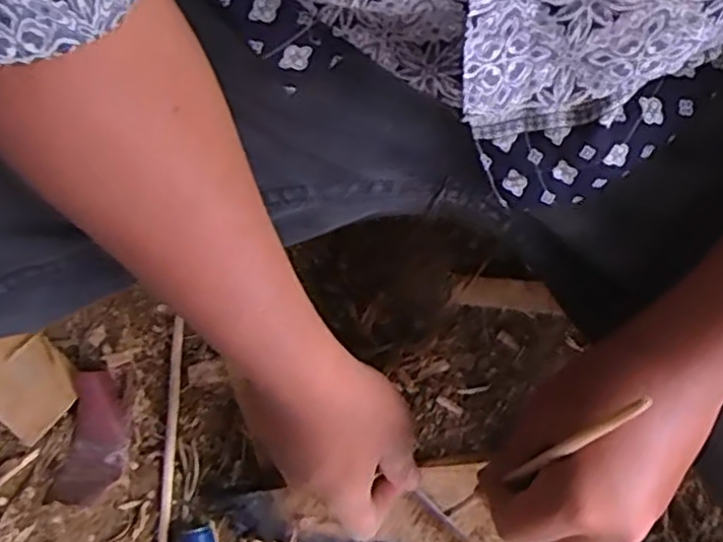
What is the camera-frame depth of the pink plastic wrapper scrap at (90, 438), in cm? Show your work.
Edges: (107, 370), (76, 505)
Physical size parallel to the image plane ≈ 9.5 cm
Size in pixels = √((107 - 76)² + (505 - 370)²) = 139 px
Focal length ≈ 700 px
Depth = focal length · physical size / size in pixels = 700 · 9.5 / 139 = 47.8 cm
